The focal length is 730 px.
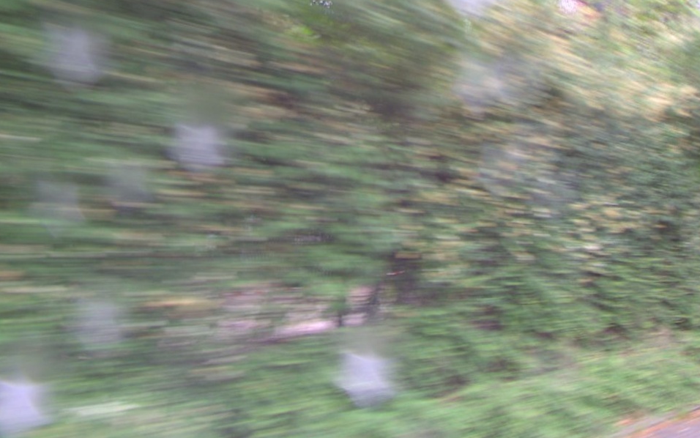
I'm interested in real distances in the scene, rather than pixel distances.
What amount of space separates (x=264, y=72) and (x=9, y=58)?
4.02ft

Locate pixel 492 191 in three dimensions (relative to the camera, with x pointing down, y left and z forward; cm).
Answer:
(-19, -104, 548)

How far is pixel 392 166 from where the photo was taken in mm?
4793

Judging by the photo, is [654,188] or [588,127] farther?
[654,188]

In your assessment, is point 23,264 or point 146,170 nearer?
point 23,264

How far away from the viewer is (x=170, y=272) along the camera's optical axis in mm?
3388

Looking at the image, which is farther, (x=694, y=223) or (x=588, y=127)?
(x=694, y=223)

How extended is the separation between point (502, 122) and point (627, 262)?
102 inches

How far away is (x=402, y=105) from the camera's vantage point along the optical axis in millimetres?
4599

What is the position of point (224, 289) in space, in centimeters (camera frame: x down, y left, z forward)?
(35, 66, 374)

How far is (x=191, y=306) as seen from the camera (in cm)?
342

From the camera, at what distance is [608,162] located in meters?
6.48

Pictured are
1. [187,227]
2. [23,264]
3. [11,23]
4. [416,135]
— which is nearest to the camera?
[11,23]

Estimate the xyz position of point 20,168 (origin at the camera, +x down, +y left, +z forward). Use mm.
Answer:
(-197, 1321, 2806)

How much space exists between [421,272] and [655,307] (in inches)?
154

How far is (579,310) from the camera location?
6.36 meters

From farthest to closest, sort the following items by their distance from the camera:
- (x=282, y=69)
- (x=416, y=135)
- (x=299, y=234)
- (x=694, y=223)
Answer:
(x=694, y=223), (x=416, y=135), (x=299, y=234), (x=282, y=69)

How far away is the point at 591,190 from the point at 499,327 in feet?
4.80

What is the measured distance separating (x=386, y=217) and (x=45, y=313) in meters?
2.23

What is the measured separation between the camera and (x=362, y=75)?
443cm

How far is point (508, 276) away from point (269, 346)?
14.1ft

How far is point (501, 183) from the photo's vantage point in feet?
17.9

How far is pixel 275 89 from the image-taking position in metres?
3.73
